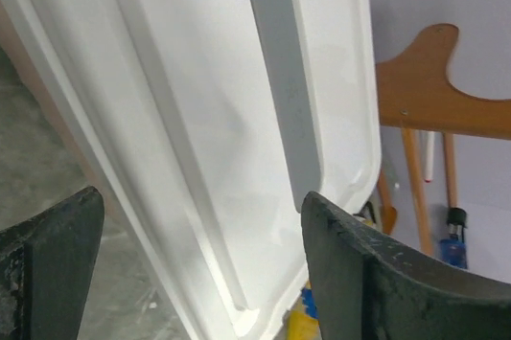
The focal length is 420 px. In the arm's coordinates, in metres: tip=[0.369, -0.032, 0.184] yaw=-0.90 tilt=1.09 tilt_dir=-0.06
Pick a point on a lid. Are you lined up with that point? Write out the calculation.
Lid: at (197, 57)
Going straight down, the gripper lands at: (159, 185)
Gap right in the picture ≈ 0.016 m
Gap up in the picture ≈ 0.050 m
Picture right, in the arm's axes = (cos(yaw), sin(yaw)) = (cos(-0.90), sin(-0.90)) = (0.622, -0.783)
Picture up, in the arm's axes = (-sin(yaw), cos(yaw)) = (0.783, 0.622)
Move = gap right · picture right + gap up · picture up = 0.016 · (0.622, -0.783) + 0.050 · (0.783, 0.622) = (0.049, 0.019) m
New position = tip + move = (0.369, -0.032) + (0.049, 0.019) = (0.418, -0.013) m
Length of the move = √(0.049² + 0.019²) = 0.053 m
Lined up (within 0.02 m)? 0.053 ≥ 0.02, so no
